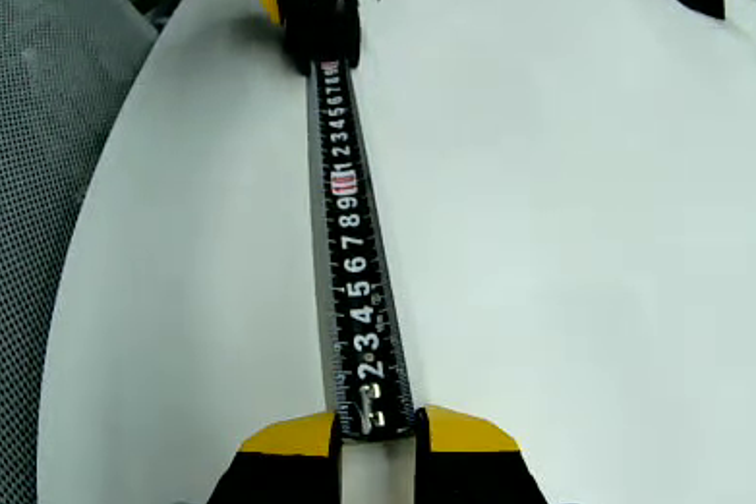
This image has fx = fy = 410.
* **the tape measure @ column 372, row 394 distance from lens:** 121mm.
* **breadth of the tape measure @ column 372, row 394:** 26mm.
